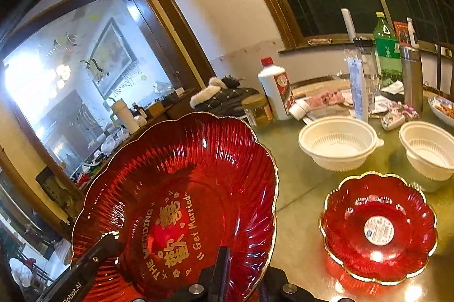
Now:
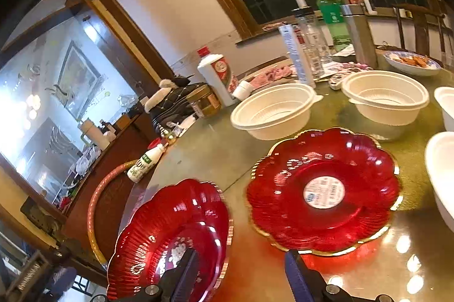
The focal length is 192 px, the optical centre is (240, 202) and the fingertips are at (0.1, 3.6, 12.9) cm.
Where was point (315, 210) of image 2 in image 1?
[371, 245]
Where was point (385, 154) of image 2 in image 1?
[429, 209]
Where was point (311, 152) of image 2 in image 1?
[372, 194]
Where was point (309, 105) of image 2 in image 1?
[373, 149]
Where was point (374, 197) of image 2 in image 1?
[416, 243]
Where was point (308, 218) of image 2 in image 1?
[366, 251]
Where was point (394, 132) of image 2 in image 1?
[432, 185]
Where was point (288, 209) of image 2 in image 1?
[351, 240]
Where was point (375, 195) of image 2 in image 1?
[416, 241]
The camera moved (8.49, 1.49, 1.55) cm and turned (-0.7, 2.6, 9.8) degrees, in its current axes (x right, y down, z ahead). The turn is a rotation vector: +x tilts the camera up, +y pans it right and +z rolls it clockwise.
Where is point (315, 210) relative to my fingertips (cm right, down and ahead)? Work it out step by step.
In image 1: (371, 245)
Lens distortion: too large to triangulate
Estimated depth ≈ 18.4 cm
Right of the camera ≈ 7.5 cm
Down from the camera ≈ 0.8 cm
Offset = (right, down, depth) - fingertips = (7.5, 0.8, 18.4) - (0.1, 3.6, 12.9) = (7.4, -2.8, 5.5) cm
Between the fingers? no
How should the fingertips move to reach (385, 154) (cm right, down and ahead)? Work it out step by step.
In image 1: (429, 209)
Lens distortion: too large to triangulate
Estimated depth ≈ 14.8 cm
Right of the camera ≈ 14.6 cm
Down from the camera ≈ -4.9 cm
Offset = (right, down, depth) - fingertips = (14.6, -4.9, 14.8) - (0.1, 3.6, 12.9) = (14.5, -8.5, 1.9) cm
Between the fingers? no
